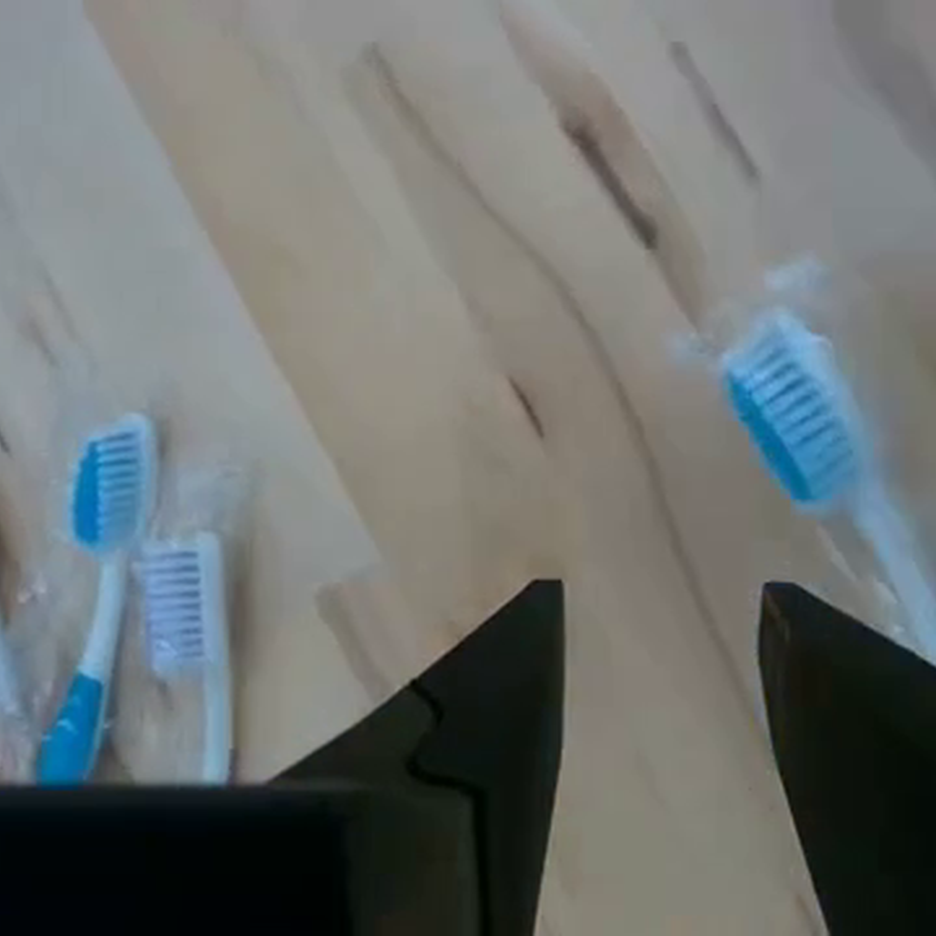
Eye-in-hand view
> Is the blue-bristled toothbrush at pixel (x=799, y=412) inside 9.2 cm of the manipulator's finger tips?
Yes
